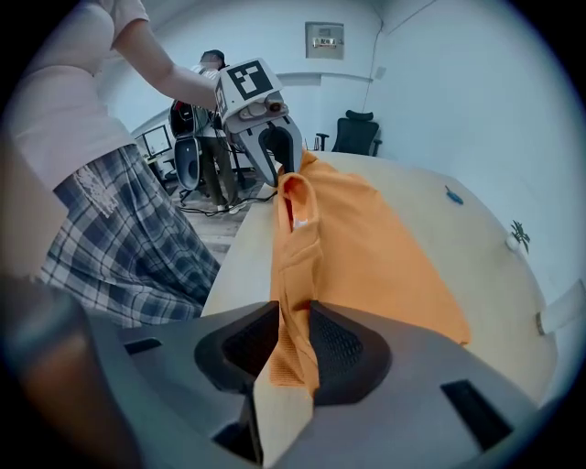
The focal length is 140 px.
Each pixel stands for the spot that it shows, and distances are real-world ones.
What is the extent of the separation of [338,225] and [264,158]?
0.151 m

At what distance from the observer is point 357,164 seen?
44.1 centimetres

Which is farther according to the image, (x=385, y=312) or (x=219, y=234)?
(x=219, y=234)

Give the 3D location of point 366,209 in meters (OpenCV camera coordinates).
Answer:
(0.129, -0.045, 0.228)

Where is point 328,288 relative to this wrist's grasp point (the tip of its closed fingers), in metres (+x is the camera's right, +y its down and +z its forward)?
(0.044, 0.006, 0.038)

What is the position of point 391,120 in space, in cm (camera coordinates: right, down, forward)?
(102.9, -120.8, 103.8)

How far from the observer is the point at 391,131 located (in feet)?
3.568

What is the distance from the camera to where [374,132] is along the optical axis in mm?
1276

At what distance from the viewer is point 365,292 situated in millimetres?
139

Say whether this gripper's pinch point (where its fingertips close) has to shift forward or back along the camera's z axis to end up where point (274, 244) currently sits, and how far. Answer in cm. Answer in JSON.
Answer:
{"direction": "forward", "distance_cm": 8.0}

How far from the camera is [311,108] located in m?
1.487

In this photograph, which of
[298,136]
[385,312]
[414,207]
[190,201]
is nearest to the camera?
[385,312]

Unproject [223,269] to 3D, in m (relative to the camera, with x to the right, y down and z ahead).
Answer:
(-0.093, 0.047, 0.170)

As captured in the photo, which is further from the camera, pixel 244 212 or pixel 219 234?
pixel 244 212

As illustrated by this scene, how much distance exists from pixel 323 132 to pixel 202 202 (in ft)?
6.386

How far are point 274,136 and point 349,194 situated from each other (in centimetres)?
17.1

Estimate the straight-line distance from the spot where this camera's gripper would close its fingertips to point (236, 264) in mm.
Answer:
99

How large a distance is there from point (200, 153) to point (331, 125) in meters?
1.666

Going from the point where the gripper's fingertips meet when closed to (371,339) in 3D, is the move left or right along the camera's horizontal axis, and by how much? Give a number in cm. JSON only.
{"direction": "right", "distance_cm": 4.3}

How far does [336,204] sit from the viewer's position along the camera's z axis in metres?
0.224

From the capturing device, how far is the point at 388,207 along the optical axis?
0.813 feet

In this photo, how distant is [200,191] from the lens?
5.900 feet

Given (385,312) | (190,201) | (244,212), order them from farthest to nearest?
(190,201) → (244,212) → (385,312)

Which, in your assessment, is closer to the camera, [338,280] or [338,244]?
[338,280]

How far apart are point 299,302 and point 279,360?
0.075 meters

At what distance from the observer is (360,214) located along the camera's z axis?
215 millimetres

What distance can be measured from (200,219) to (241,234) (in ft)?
5.381
